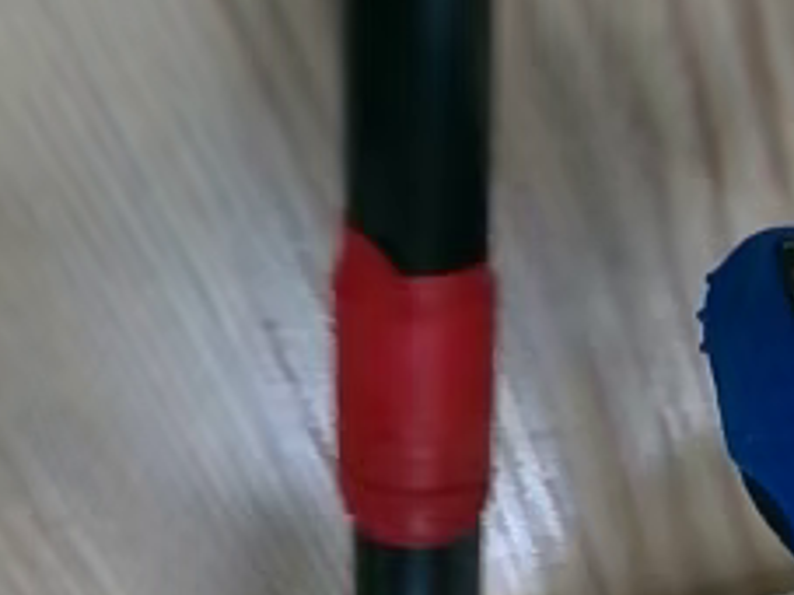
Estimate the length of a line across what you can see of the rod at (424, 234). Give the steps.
Actual span ≈ 1.2 cm
Endpoints: (344, 234), (487, 234)
Span in the image = 487 - 344 = 143 px
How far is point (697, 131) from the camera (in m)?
0.129
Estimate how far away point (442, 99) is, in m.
0.105
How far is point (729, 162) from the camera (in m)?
0.131
